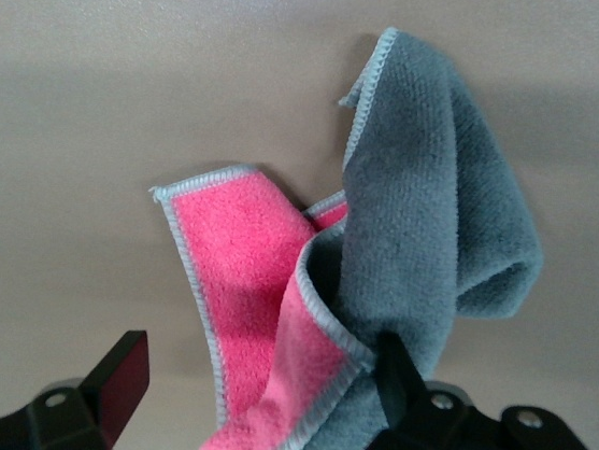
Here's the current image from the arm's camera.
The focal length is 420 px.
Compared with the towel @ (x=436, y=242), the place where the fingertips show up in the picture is lower.
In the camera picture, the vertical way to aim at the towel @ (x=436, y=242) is up.
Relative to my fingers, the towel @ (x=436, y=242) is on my right.
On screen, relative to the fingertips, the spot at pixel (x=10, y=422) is lower.
